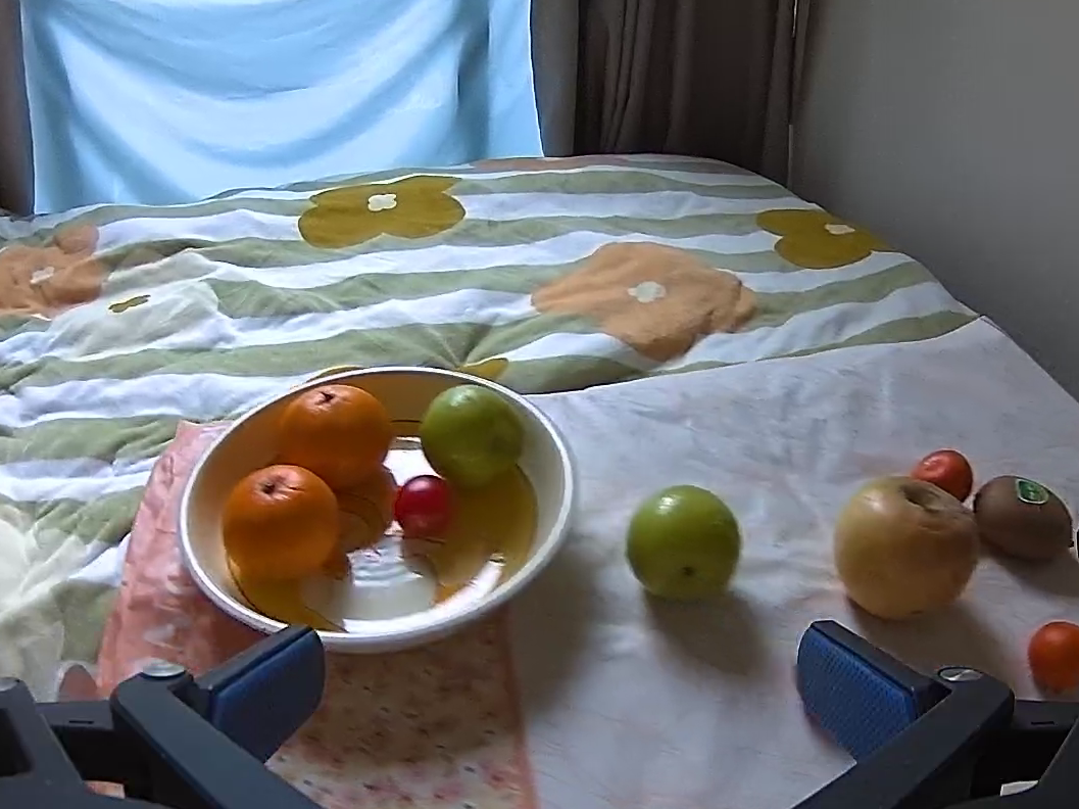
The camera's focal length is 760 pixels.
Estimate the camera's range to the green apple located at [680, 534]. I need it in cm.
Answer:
Roughly 33.4 centimetres
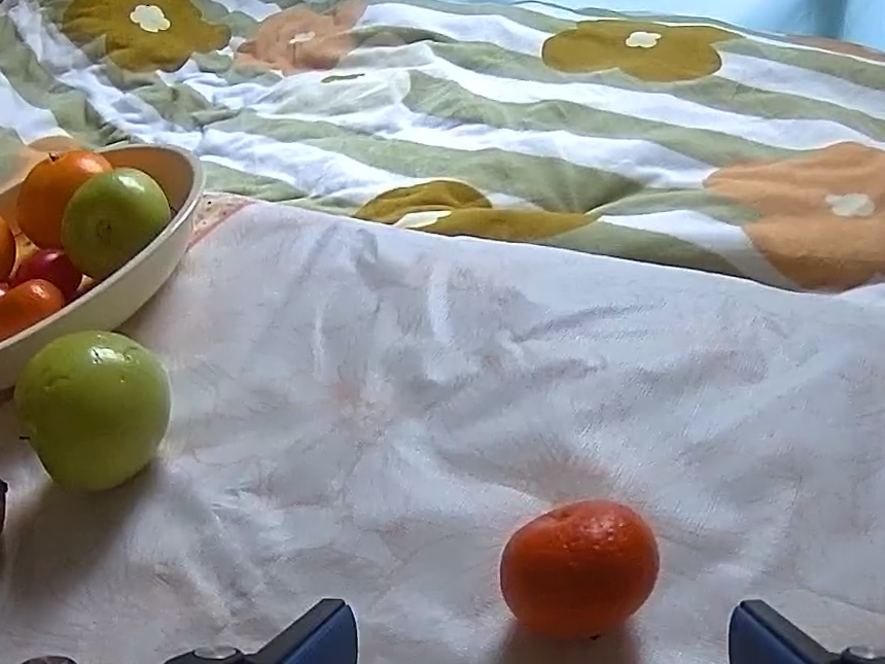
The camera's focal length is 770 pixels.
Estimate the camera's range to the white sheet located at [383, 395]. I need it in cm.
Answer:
Roughly 26.1 centimetres
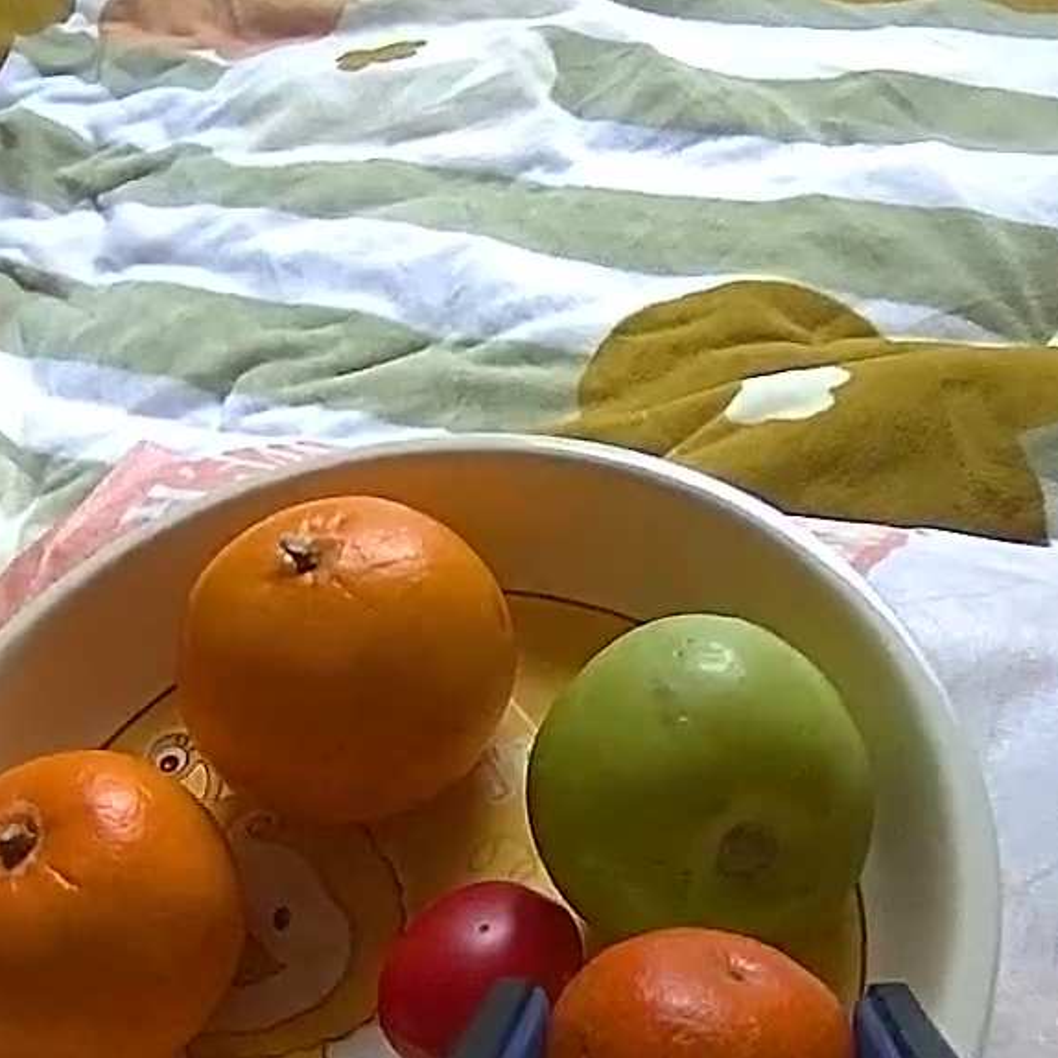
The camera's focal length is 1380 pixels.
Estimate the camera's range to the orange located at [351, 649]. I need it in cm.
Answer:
Roughly 21.9 centimetres
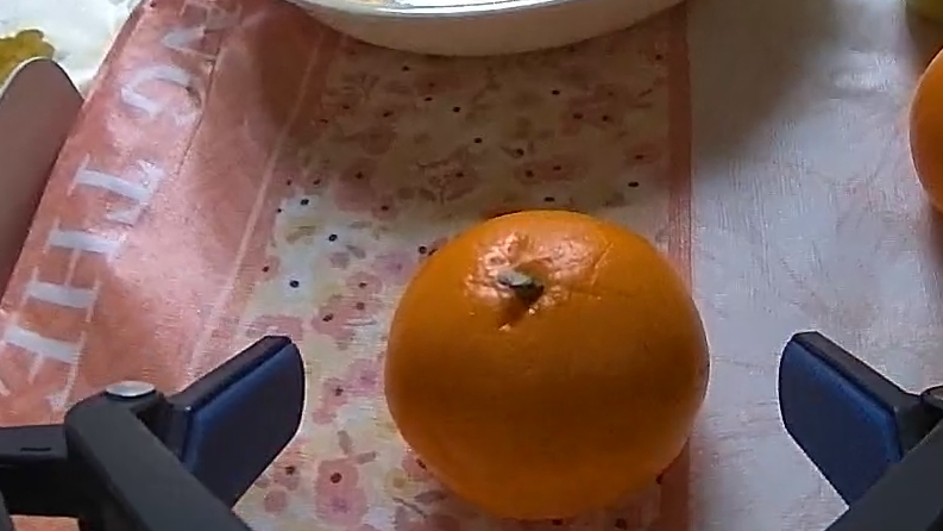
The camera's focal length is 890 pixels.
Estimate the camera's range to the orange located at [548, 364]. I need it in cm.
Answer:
Roughly 14.4 centimetres
